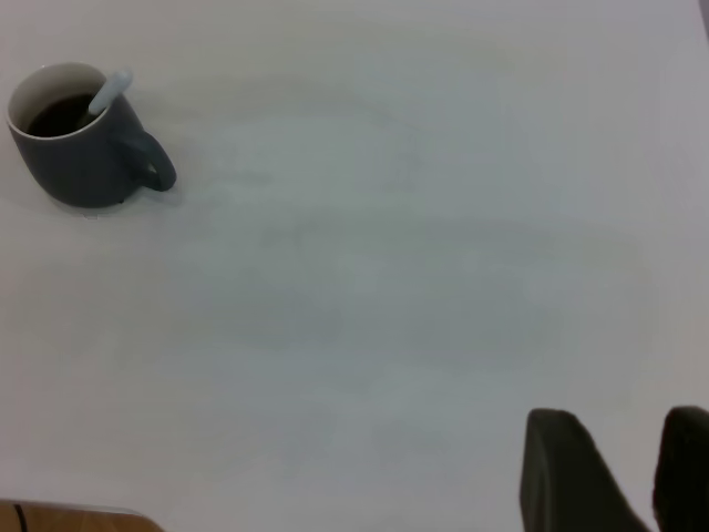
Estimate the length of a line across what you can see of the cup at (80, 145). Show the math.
True size: about 9.8 cm
Opposite edges: (35, 179), (131, 108)
Size in the image = sqrt((131 - 35)^2 + (179 - 108)^2) = 119 px
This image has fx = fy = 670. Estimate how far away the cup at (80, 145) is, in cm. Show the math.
Depth = focal length * true size / size in the image = 670 * 9.8 / 119 = 55.2 cm
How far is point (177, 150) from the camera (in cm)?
60.9
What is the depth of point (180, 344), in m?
0.52
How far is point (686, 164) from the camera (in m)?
0.60
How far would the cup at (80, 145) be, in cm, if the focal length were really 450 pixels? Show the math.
Depth = focal length * true size / size in the image = 450 * 9.8 / 119 = 37.1 cm
